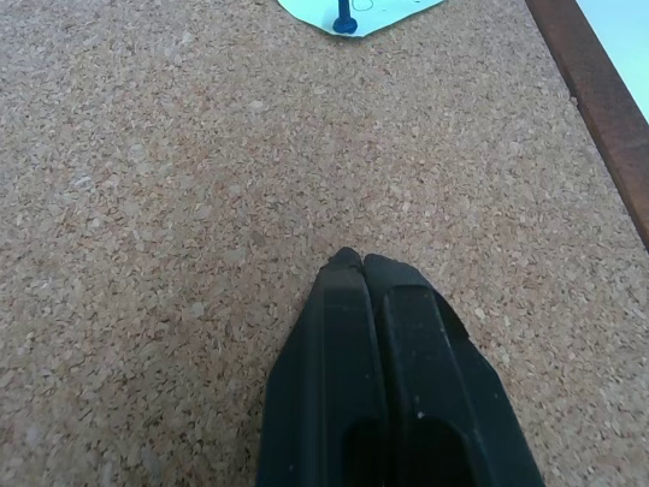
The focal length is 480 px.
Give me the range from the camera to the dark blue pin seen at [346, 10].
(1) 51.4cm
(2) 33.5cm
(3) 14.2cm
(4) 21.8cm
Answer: 3
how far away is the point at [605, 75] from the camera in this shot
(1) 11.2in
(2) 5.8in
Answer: 2
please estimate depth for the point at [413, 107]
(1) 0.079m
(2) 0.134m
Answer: 2
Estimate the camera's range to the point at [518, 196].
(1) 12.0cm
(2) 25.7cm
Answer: 1
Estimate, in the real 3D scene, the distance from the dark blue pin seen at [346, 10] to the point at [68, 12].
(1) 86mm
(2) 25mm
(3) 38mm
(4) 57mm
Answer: 1
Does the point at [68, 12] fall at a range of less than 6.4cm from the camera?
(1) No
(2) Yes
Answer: 1
